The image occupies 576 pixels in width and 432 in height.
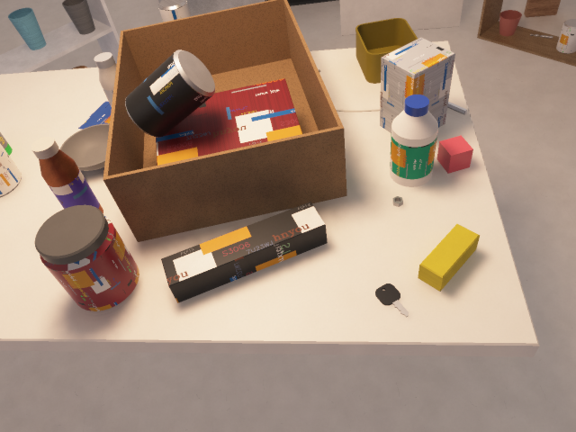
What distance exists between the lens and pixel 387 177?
0.695 metres

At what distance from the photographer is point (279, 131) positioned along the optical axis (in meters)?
0.693

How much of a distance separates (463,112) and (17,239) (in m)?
0.706

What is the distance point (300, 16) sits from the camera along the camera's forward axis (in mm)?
2392

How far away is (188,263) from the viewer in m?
0.584

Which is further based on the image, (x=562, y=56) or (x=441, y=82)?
(x=562, y=56)

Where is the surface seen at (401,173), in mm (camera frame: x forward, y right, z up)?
(664, 157, 59)

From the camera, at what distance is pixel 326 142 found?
0.603 metres

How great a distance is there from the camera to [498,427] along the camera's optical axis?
40.04 inches

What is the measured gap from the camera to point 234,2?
6.916 feet

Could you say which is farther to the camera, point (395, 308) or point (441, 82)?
point (441, 82)

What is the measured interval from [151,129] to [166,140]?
0.040m

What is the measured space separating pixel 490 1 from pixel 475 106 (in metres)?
0.551

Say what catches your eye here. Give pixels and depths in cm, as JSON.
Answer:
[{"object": "bowl", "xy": [88, 147], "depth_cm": 82.3}, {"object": "block", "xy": [448, 256], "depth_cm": 55.4}]

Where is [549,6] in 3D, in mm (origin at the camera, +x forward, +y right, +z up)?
(2078, 1130, 905)

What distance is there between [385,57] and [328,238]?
10.78 inches

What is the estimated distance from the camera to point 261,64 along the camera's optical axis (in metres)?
0.943

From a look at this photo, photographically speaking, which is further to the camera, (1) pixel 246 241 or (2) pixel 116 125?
(2) pixel 116 125
